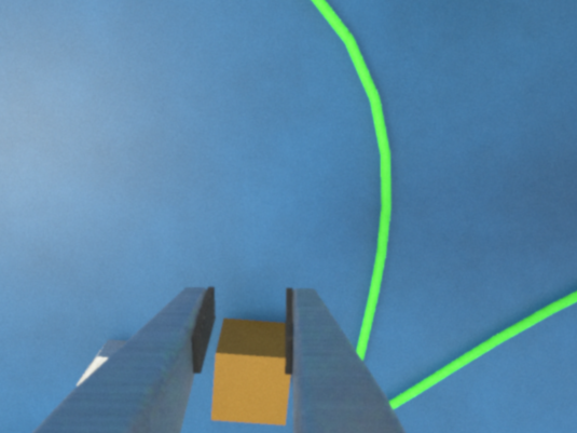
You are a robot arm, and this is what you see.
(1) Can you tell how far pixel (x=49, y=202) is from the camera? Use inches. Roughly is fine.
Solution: 8 in
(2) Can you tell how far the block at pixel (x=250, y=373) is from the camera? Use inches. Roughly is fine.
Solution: 7 in
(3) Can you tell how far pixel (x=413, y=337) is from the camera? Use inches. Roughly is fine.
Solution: 9 in
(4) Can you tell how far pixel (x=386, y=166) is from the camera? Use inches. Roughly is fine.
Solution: 8 in
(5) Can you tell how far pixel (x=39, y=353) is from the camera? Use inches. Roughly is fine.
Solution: 9 in
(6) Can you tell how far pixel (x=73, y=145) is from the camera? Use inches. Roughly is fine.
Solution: 8 in
